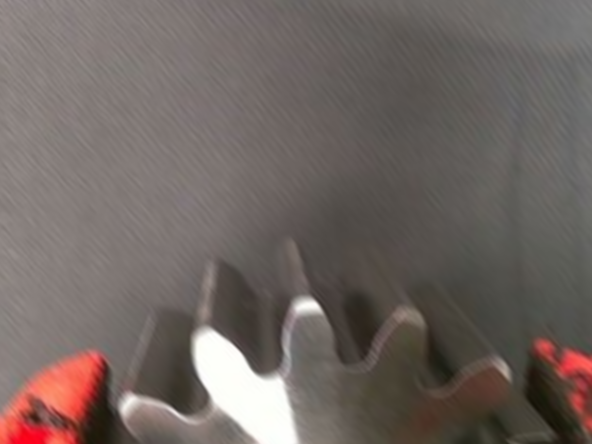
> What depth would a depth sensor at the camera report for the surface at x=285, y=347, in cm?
7.7
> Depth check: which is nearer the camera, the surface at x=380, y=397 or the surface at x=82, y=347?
surface at x=380, y=397
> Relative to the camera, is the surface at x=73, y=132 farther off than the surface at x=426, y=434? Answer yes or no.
Yes.
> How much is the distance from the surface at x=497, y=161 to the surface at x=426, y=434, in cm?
8.4
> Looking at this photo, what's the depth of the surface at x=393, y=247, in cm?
15.4
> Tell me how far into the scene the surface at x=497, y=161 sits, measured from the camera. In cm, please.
15.3
